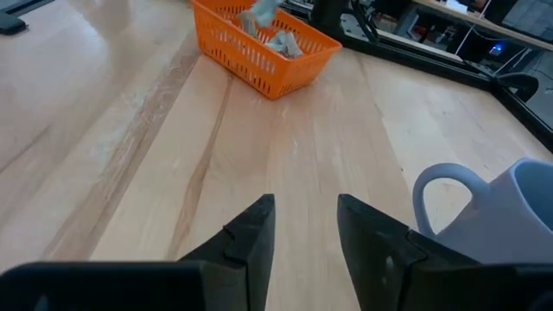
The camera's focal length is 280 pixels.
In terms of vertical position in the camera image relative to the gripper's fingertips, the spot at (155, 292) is further down.
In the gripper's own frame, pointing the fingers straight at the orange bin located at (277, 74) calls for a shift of 11 mm left and 35 mm up.
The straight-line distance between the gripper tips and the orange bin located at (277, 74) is 201 mm.
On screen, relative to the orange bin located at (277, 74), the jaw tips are lower.
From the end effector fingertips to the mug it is 103 mm.
